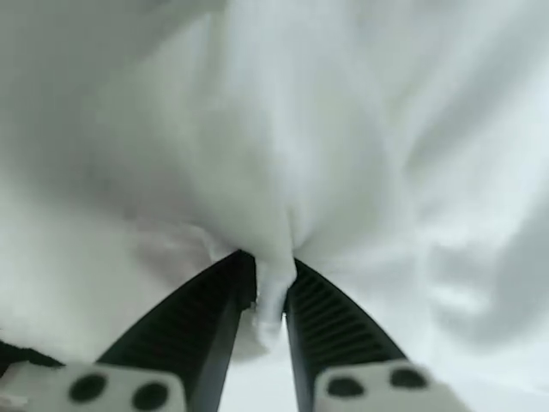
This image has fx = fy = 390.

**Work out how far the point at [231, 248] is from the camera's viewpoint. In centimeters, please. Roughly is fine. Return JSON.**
{"value_cm": 13}

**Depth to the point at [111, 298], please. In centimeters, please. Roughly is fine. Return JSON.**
{"value_cm": 14}

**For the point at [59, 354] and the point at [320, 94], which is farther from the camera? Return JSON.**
{"value": "point at [59, 354]"}

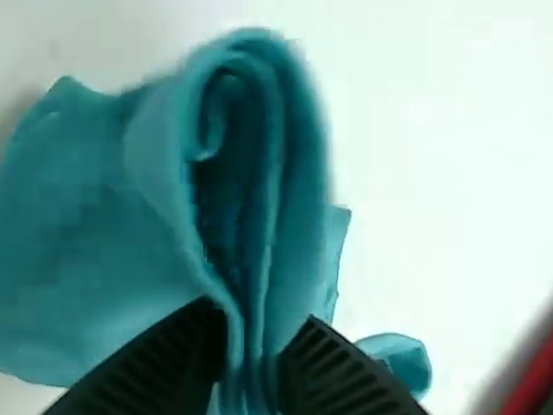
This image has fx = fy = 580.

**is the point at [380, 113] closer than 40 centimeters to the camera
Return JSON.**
{"value": true}

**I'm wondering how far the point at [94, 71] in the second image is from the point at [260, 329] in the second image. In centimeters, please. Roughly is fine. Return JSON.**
{"value_cm": 17}

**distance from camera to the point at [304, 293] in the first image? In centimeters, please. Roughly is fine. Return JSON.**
{"value_cm": 11}

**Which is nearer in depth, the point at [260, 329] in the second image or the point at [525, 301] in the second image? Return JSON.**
{"value": "point at [260, 329] in the second image"}

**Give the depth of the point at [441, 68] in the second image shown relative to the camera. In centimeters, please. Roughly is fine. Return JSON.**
{"value_cm": 26}

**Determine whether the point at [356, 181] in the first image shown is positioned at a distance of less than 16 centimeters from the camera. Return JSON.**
{"value": true}

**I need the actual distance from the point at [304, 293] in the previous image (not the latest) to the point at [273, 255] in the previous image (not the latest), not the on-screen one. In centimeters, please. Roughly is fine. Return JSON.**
{"value_cm": 2}

